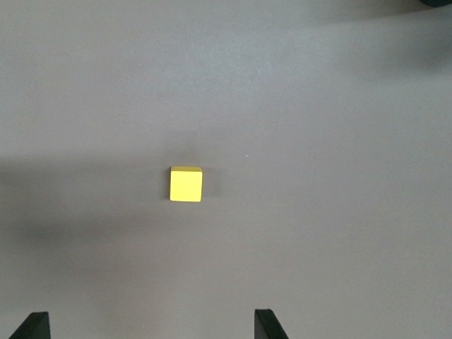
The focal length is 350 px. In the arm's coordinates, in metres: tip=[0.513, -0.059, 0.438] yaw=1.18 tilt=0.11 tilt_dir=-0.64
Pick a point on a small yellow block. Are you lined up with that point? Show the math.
Small yellow block: pixel (184, 186)
Where the gripper would land: (173, 173)
Gap right in the image ≈ 0.018 m
Gap up in the image ≈ -0.022 m
Image right, in the arm's axes = (cos(yaw), sin(yaw)) = (cos(1.18), sin(1.18)) = (0.381, 0.925)
Image up, in the arm's axes = (-sin(yaw), cos(yaw)) = (-0.925, 0.381)
Move = gap right × image right + gap up × image up = 0.018 × (0.381, 0.925) + (-0.022) × (-0.925, 0.381) = (0.027, 0.008) m
Goal = tip + move = (0.513, -0.059) + (0.027, 0.008) = (0.540, -0.051) m
Distance to move = √(0.027² + 0.008²) = 0.028 m
Lined up (within 0.02 m)? 0.028 ≥ 0.02, so no
